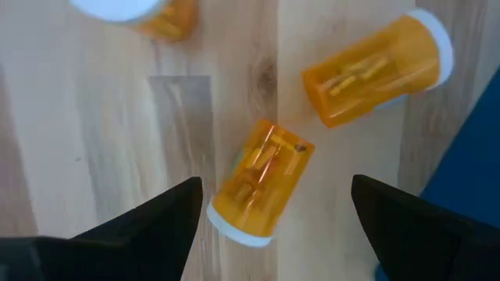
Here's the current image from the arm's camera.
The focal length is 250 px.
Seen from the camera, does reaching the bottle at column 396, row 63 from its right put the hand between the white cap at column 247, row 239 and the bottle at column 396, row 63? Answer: No
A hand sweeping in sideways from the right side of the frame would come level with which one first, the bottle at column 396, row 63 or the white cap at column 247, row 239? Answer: The bottle
